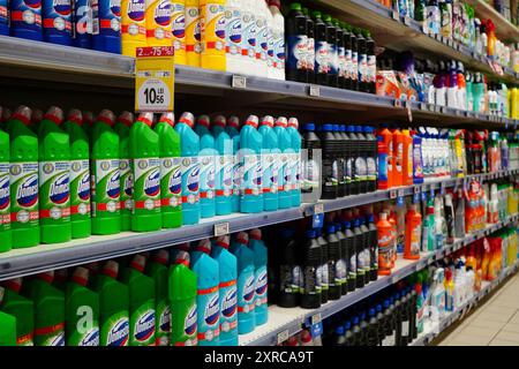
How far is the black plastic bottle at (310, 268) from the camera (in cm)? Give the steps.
Opposite edges: (311, 228), (310, 308)
Physical size ≈ 36.4 cm
Size in the image = √((311 − 310)² + (308 − 228)²) = 80 px
Focal length ≈ 530 px
Distance from the camera = focal length × physical size ÷ size in the image = 530 × 36.4 ÷ 80 = 241.2 cm
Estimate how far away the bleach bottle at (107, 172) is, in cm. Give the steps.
Opposite edges: (104, 109), (106, 234)
Physical size ≈ 36.6 cm
Size in the image = √((106 − 104)² + (234 − 109)²) = 125 px
Distance from the camera = focal length × physical size ÷ size in the image = 530 × 36.6 ÷ 125 = 155.2 cm
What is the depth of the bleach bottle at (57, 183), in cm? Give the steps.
Opposite edges: (53, 106), (55, 243)
Physical size ≈ 36.5 cm
Size in the image = √((55 − 53)² + (243 − 106)²) = 137 px
Distance from the camera = focal length × physical size ÷ size in the image = 530 × 36.5 ÷ 137 = 141.2 cm
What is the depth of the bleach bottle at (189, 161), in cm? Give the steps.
Opposite edges: (186, 112), (194, 224)
Physical size ≈ 37.1 cm
Size in the image = √((194 − 186)² + (224 − 112)²) = 112 px
Distance from the camera = focal length × physical size ÷ size in the image = 530 × 37.1 ÷ 112 = 175.6 cm
